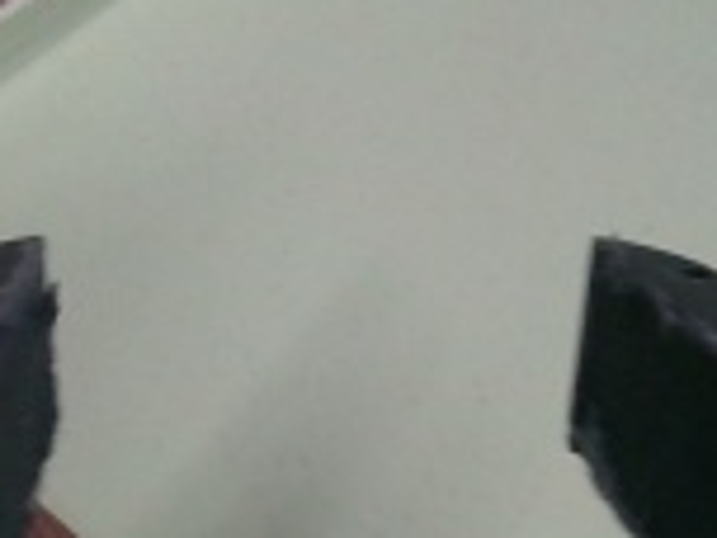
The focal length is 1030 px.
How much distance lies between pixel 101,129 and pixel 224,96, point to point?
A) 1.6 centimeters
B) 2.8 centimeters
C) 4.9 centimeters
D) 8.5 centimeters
B) 2.8 centimeters
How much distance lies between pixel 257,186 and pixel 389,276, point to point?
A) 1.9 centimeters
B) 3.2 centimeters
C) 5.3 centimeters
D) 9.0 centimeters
B) 3.2 centimeters
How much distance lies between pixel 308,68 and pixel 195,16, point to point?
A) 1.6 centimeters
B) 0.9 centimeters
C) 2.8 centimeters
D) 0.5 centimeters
C) 2.8 centimeters
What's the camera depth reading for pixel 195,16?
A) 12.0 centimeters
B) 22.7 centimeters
B) 22.7 centimeters
